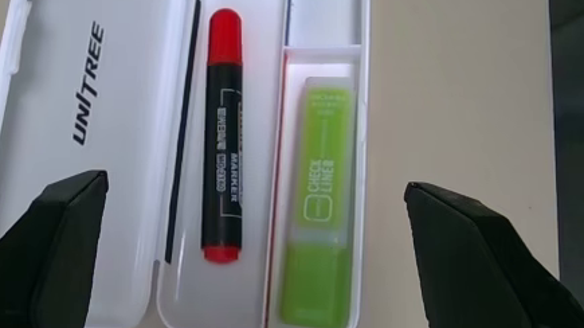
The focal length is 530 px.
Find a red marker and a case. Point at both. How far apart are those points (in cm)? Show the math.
Red marker: at (222, 166), depth ≈ 23.9 cm
Case: at (100, 89), depth ≈ 22.5 cm
Offset in the image plane ≈ 6.1 cm
Depth offset = 23.9 - 22.5 = 1.4 cm
Straight-line distance = √(offset in the image plane² + depth offset²) = √(6.1² + 1.4²) = 6.3 cm
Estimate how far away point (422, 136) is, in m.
0.236
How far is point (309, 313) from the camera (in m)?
0.217
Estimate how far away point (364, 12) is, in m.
0.246
